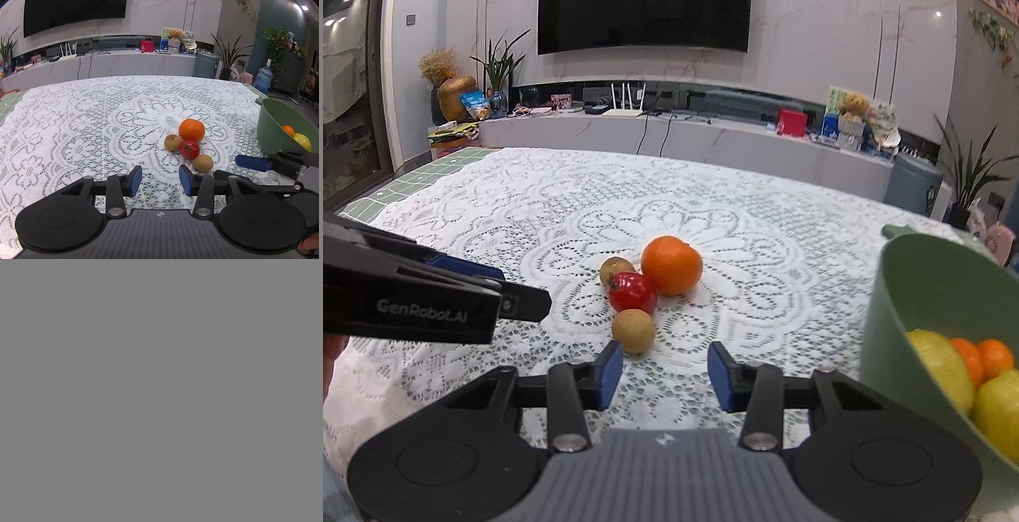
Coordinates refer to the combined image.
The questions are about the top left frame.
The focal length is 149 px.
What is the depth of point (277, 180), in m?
0.199
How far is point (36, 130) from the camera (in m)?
0.234
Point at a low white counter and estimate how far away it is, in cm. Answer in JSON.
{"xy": [119, 62], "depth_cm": 134.5}
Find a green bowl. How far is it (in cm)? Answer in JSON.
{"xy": [268, 127], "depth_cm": 21.1}
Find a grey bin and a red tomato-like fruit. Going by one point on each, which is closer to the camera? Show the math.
Grey bin: pixel (206, 64), depth ≈ 136.0 cm
Red tomato-like fruit: pixel (190, 148), depth ≈ 20.6 cm
Comparison: 20.6 < 136.0
Answer: red tomato-like fruit
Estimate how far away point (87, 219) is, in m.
0.051
